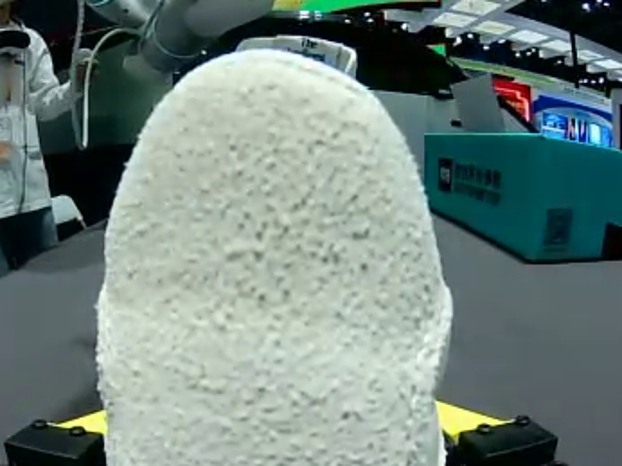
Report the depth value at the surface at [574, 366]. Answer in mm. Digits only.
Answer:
183
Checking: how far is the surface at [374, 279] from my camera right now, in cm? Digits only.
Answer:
5.4
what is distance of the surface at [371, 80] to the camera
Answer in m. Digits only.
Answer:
2.517
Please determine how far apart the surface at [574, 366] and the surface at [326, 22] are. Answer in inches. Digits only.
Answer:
104.6
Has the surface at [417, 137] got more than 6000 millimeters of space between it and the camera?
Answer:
No
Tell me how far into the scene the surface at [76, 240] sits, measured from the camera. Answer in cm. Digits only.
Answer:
50.9
